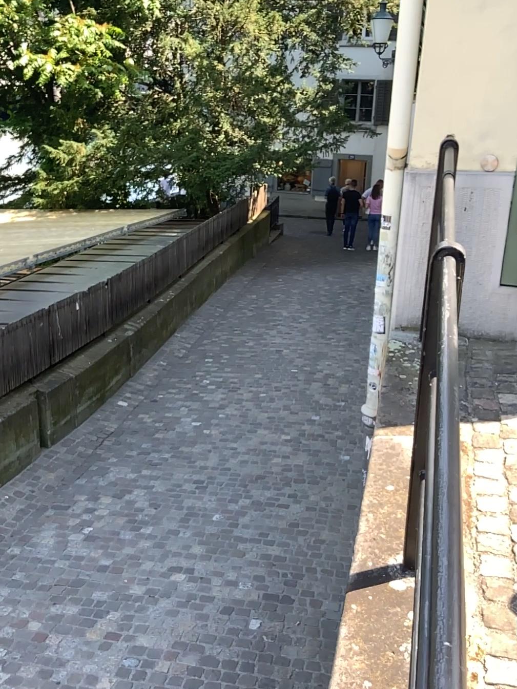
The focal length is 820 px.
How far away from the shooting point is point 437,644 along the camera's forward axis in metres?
0.83

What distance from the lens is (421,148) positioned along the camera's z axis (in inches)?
151

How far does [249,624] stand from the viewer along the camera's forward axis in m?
4.84

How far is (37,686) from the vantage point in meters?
4.28

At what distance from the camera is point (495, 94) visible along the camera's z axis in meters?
3.66

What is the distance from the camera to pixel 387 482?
2528 mm

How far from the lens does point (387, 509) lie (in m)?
2.46

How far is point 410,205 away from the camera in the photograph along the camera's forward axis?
403cm

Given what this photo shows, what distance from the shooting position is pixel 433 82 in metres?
3.73
